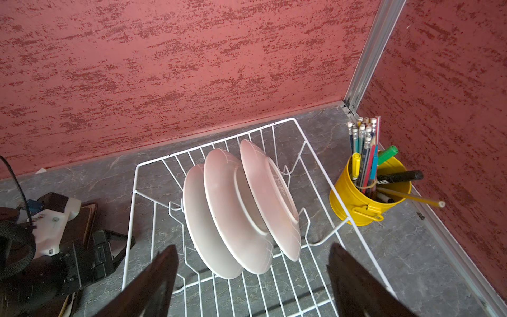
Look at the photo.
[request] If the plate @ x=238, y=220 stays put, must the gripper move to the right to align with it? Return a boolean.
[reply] false
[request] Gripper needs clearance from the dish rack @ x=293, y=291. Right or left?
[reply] left
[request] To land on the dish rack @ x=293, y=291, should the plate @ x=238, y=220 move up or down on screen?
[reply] down
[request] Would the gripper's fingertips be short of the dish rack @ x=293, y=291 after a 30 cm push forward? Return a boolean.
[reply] false
